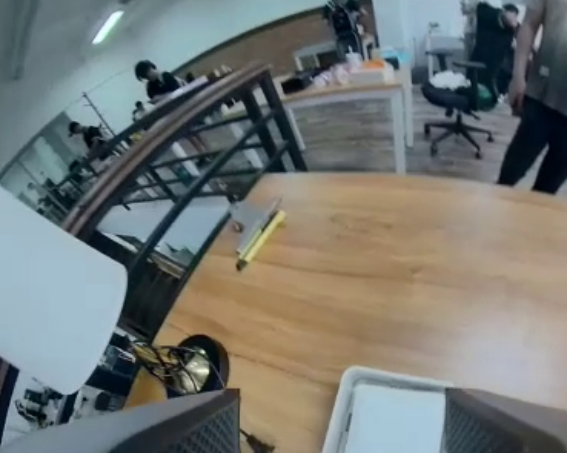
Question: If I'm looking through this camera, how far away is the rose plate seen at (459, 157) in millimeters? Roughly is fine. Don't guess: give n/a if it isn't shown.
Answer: n/a

